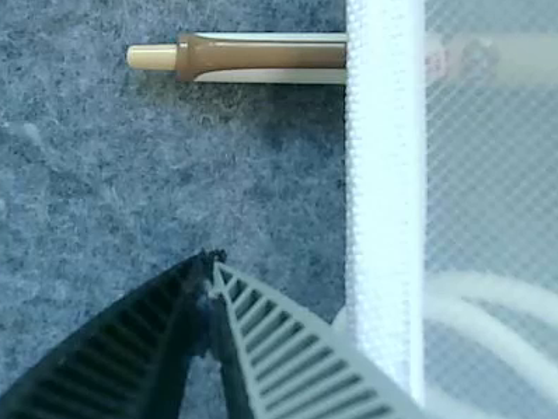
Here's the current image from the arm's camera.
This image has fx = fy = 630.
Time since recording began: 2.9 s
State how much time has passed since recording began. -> 2.9 seconds
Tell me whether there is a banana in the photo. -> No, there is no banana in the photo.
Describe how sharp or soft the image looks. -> The image is somewhat soft and low in resolution, with fine details slightly blurred.
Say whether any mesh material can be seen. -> Yes, it can.
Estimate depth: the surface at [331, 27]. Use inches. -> approx. 7.1 inches
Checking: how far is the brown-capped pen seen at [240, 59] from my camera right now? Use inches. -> approx. 6.8 inches
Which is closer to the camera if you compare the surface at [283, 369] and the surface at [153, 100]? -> the surface at [283, 369]
